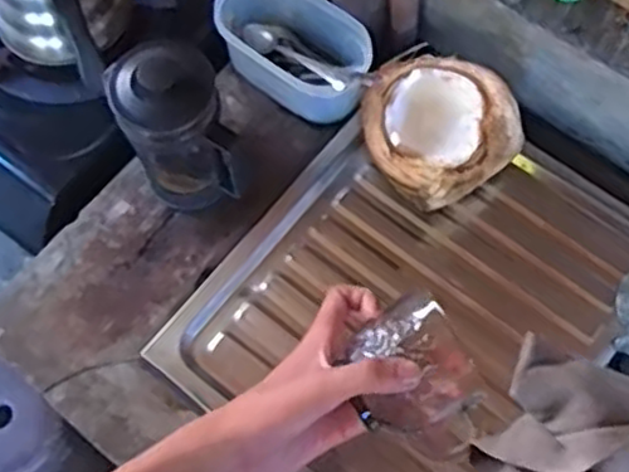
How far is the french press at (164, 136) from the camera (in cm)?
73.4
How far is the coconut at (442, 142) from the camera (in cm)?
77.5
